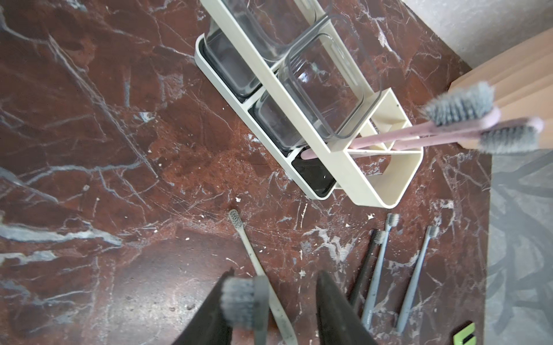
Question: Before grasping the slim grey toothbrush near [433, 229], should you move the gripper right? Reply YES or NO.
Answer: YES.

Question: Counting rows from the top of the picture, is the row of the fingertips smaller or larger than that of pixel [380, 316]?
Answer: The row number is smaller for the fingertips.

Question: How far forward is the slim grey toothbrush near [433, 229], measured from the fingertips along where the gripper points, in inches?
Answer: The slim grey toothbrush near [433, 229] is 8.5 inches ahead.

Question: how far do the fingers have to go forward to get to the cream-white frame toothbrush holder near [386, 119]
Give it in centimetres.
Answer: About 13.1 centimetres, forward only.

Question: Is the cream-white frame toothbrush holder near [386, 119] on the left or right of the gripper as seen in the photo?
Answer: Right, judging by the image.

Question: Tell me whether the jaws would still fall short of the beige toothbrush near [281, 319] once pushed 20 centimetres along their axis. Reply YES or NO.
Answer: NO.

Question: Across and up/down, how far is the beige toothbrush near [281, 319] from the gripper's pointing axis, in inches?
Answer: Aligning the claw with the beige toothbrush near [281, 319] in the end effector's frame takes 0.3 inches right and 6.5 inches down.

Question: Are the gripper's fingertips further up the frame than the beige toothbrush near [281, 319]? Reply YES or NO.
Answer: YES.

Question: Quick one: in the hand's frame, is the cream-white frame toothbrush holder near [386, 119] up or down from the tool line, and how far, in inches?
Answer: The up/down move of the end effector in its own frame that lines it up with the cream-white frame toothbrush holder near [386, 119] is 1.8 inches up.

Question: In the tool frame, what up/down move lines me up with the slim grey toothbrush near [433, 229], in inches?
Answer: In the gripper frame, the vertical correction needed to align with the slim grey toothbrush near [433, 229] is 6.5 inches down.

